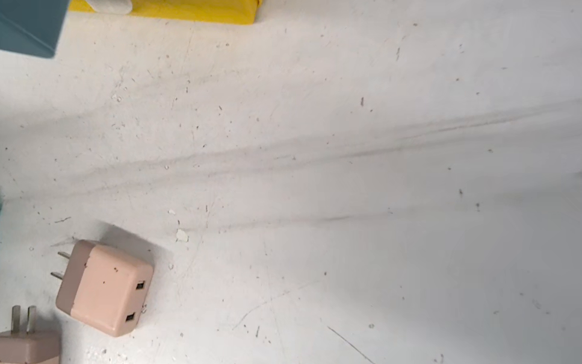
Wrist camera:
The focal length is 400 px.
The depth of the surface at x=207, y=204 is 9.6 in.
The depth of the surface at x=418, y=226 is 9.1 in.
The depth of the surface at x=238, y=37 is 10.3 in.
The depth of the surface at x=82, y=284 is 8.5 in.
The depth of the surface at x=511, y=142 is 9.2 in.
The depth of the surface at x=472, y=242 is 8.9 in.
